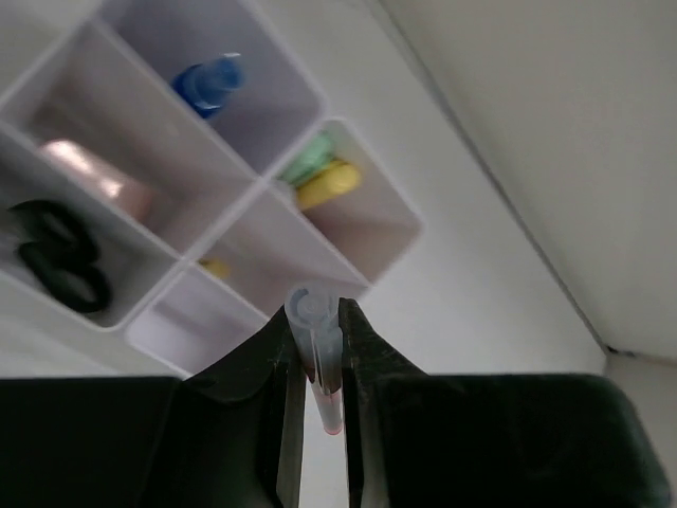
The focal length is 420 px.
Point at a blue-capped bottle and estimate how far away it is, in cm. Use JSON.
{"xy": [205, 85], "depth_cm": 18.3}
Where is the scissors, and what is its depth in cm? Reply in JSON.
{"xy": [59, 251], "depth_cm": 20.7}
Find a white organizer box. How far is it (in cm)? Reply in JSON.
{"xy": [97, 92], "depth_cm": 20.5}
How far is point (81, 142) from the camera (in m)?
0.25
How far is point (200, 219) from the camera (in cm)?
22.5
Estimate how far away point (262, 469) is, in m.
0.07
